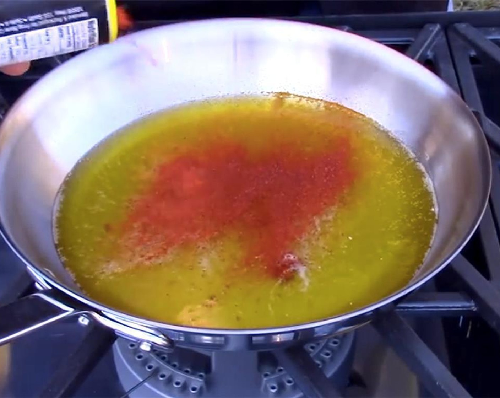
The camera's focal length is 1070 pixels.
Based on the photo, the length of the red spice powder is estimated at 6 inches.
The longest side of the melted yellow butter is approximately 9 inches.
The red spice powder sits 26 inches from the camera.
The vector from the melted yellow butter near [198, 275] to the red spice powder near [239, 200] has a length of 3 inches.
